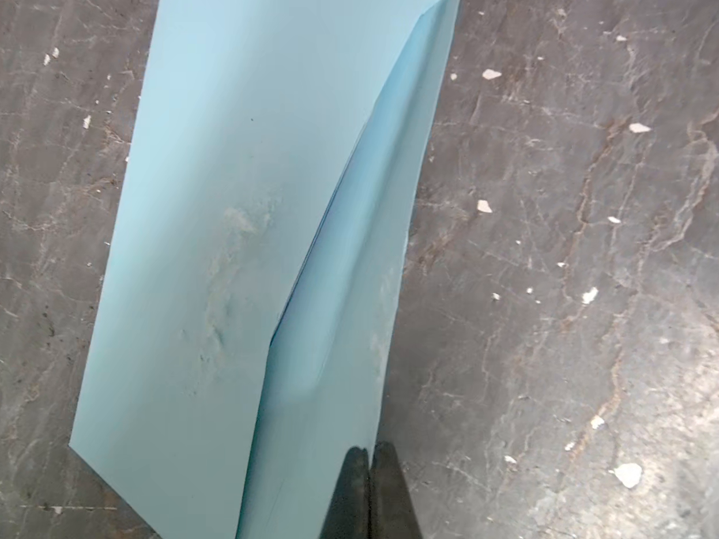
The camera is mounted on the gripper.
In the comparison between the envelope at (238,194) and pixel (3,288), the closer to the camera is the envelope at (238,194).
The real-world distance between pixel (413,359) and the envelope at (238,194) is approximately 9.5 centimeters.
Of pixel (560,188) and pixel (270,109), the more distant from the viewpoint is pixel (270,109).
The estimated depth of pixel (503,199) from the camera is 14.6 centimeters.
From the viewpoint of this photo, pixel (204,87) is 17.3 centimeters away.
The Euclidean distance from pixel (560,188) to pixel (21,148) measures 28.8 centimeters.
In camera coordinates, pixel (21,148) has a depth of 22.8 centimeters.
